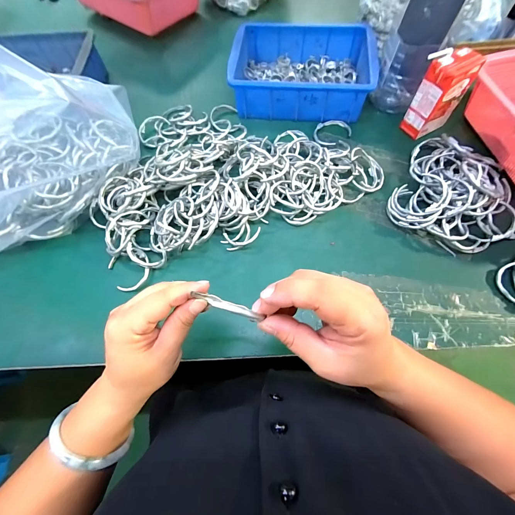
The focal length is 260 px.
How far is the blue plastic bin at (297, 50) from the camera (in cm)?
47.3
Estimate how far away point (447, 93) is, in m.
0.388
